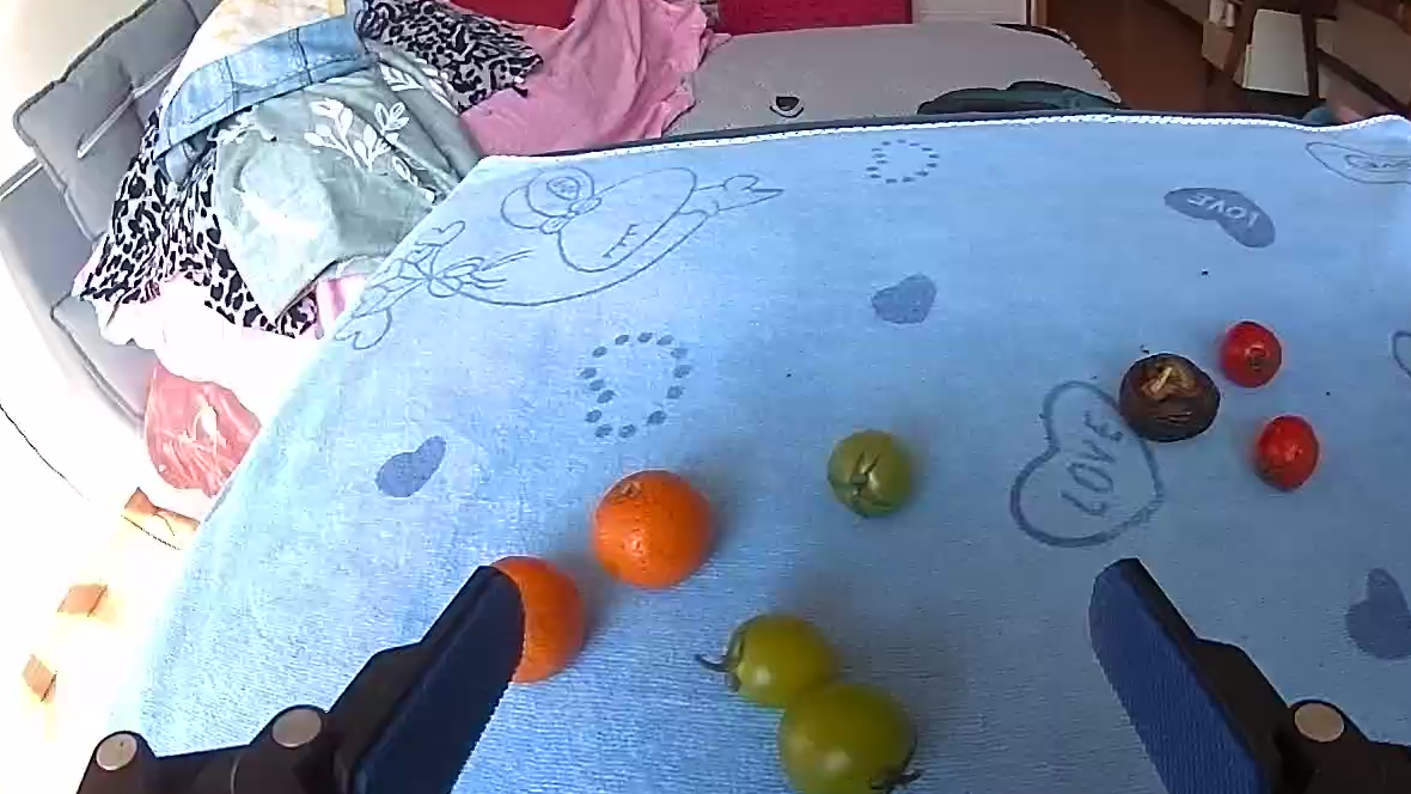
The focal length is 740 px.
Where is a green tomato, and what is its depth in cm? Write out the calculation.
Location: (871, 472)
Opposite edges: (870, 429), (870, 515)
Size in the image = 515 - 429 = 86 px
Real size ~ 2.8 cm
Distance = focal length * real size / size in the image = 740 * 2.8 / 86 = 24.1 cm
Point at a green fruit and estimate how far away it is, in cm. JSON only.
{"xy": [844, 743], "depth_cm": 16.0}
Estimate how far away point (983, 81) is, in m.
1.605
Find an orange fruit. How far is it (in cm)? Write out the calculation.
Location: (651, 521)
Opposite edges: (610, 572), (694, 488)
Size in the image = sqrt((694 - 610)**2 + (572 - 488)**2) = 119 px
Real size ~ 3.7 cm
Distance = focal length * real size / size in the image = 740 * 3.7 / 119 = 23.0 cm
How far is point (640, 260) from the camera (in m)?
0.385
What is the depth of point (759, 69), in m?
1.833
